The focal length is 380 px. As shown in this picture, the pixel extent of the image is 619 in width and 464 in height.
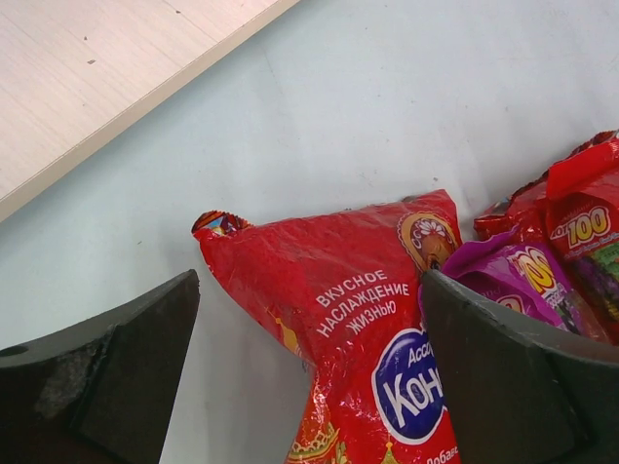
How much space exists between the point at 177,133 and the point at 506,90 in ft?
1.11

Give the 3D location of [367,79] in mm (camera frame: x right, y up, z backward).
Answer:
(56, 148, -370)

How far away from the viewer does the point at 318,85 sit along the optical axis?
13.98 inches

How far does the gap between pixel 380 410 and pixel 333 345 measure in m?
0.05

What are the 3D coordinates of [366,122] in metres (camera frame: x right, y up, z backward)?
(0.052, 0.101, -0.351)

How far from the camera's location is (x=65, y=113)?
0.23 m

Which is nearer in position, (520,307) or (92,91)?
(520,307)

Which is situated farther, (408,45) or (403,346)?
(408,45)

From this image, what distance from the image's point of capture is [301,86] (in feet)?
1.15

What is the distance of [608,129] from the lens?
16.34 inches

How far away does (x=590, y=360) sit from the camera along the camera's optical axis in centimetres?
6.2

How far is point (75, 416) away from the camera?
7.3cm

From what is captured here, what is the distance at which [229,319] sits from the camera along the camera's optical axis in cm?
26.6

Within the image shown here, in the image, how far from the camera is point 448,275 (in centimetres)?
21.4

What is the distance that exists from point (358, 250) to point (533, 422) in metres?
0.15

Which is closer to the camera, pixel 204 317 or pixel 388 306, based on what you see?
pixel 388 306

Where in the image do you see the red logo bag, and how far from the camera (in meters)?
(368, 321), 0.190 meters

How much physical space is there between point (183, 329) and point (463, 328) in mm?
91
